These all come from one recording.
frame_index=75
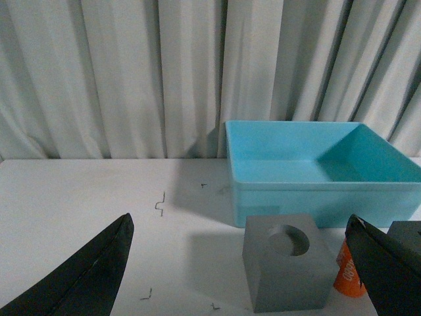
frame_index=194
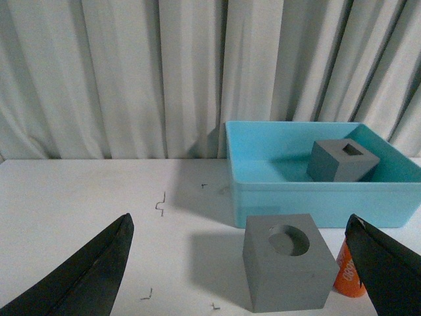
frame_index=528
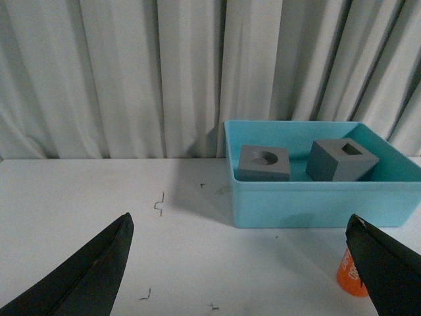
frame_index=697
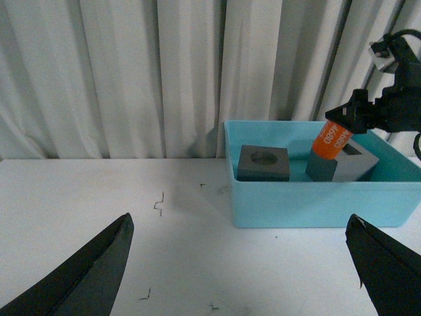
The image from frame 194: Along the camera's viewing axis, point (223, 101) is 0.551m out.
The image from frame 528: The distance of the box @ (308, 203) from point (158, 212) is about 0.259m.
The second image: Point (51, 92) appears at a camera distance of 0.521m.
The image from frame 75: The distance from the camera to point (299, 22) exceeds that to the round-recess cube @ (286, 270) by 0.205m.
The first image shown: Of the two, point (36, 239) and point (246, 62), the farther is point (246, 62).
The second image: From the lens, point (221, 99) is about 0.555m away.
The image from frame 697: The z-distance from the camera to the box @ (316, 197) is 0.401m.
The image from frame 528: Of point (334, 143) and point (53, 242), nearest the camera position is point (53, 242).
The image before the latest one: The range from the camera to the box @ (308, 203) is 0.410m.
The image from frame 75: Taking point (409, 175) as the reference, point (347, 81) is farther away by 0.092m.
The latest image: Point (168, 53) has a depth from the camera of 0.488m.
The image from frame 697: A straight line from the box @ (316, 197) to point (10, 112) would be 0.622m long.
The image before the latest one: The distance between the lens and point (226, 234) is 0.436m.
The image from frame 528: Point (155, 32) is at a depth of 0.481m.
